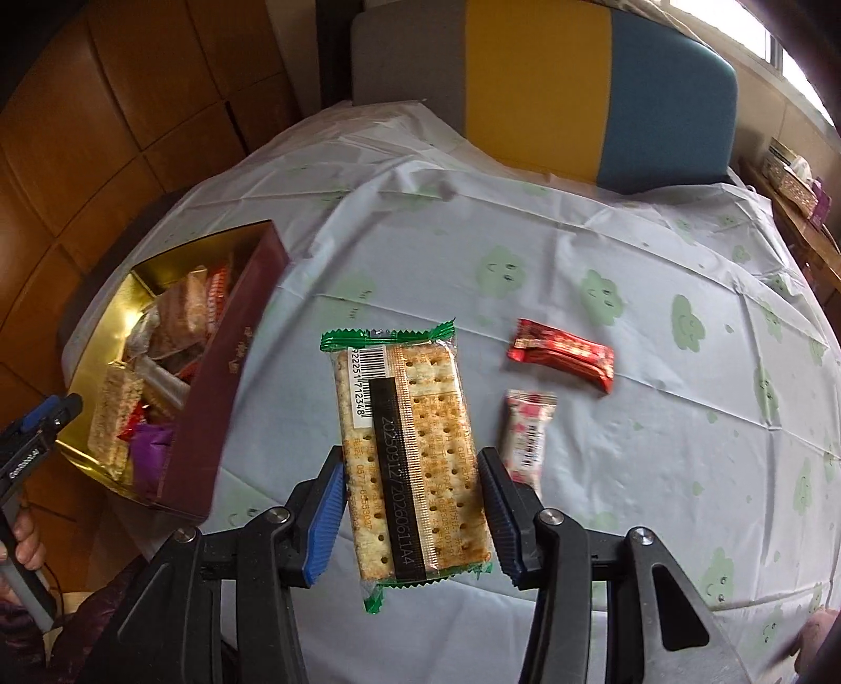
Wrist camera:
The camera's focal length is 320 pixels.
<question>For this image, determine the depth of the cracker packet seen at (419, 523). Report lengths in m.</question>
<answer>It's about 0.097 metres away.</answer>
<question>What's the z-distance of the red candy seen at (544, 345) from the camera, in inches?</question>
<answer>Depth: 8.3 inches.</answer>
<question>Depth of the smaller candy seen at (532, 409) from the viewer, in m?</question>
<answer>Its depth is about 0.192 metres.</answer>
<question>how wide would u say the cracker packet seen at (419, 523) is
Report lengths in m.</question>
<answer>0.045 metres wide.</answer>
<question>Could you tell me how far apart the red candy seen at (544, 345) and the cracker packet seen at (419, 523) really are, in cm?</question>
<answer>Just about 16.0 centimetres.</answer>
